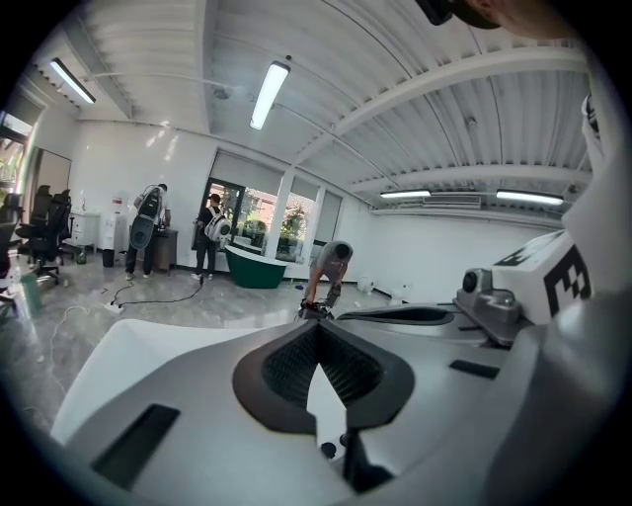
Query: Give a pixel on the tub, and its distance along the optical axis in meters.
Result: <256, 271>, 2.58 m
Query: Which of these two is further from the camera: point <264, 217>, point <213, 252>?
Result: point <264, 217>
